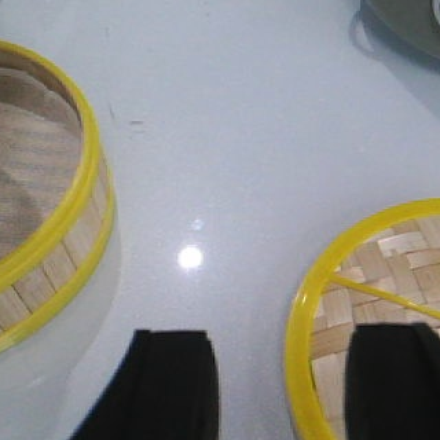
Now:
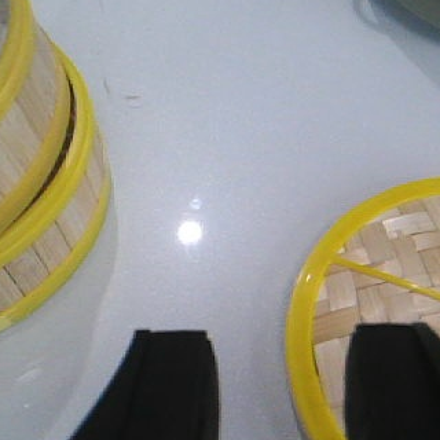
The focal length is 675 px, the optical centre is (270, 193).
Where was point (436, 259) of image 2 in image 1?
[429, 276]
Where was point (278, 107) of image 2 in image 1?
[277, 132]
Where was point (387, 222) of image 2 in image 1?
[381, 241]
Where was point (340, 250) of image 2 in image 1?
[336, 269]
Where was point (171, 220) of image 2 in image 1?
[173, 241]
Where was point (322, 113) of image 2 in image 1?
[319, 137]
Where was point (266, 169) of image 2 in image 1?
[265, 191]
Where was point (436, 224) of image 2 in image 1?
[429, 244]
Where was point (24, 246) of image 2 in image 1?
[32, 265]
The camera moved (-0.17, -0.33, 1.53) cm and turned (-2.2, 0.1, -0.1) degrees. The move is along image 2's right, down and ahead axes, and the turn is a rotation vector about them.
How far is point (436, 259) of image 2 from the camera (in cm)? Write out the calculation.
Match in image 1: (429, 276)
Lens distortion: small
Corrected for the turn = (429, 276) rotated by (2.2, -0.1, 0.1) degrees = (427, 250)
Parallax in x = 427 - 436 = -9 px, too small to triangulate
Depth: about 38.1 cm
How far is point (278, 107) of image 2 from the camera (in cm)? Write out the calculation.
Match in image 1: (277, 132)
Lens distortion: small
Corrected for the turn = (277, 132) rotated by (2.2, -0.1, 0.1) degrees = (276, 106)
Parallax in x = 276 - 278 = -2 px, too small to triangulate
Depth: about 48.7 cm
